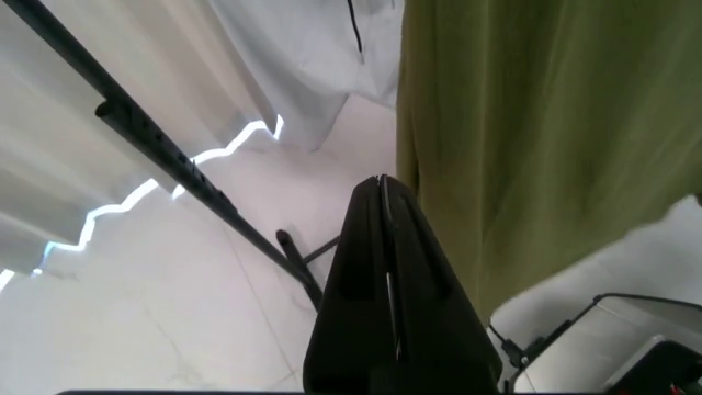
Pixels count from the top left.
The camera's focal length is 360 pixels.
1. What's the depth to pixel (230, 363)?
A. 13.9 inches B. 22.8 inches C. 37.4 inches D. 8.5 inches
C.
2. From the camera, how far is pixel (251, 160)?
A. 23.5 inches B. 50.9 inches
B.
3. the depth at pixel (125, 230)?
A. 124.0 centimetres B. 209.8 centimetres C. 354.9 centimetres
A.
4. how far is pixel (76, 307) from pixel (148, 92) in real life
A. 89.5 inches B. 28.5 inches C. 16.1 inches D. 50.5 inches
B.
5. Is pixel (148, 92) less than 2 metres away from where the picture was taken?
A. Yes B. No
A.
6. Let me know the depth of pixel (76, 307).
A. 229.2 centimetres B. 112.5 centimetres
B.
